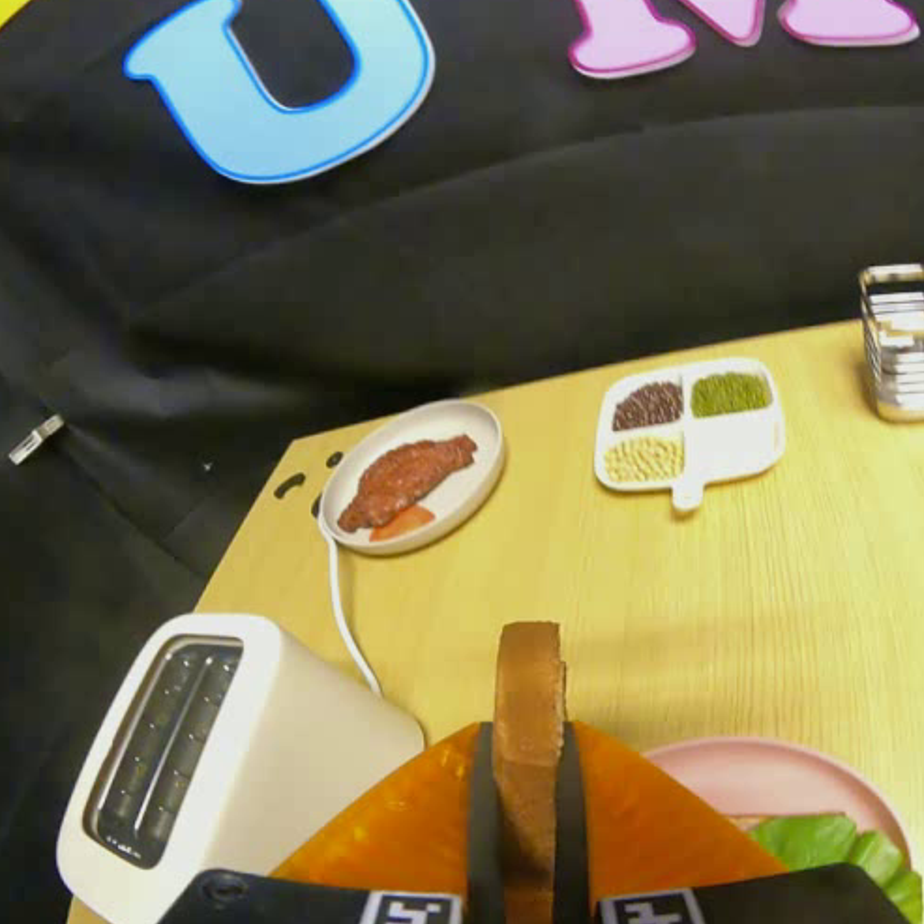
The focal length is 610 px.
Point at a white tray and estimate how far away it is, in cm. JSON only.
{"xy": [731, 441], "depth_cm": 45.9}
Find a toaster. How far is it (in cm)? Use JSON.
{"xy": [248, 735], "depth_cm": 21.0}
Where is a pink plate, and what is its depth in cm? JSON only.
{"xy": [748, 773], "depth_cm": 26.7}
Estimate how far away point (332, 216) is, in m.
0.565
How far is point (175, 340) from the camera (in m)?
0.701
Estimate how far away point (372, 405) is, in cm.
76.1
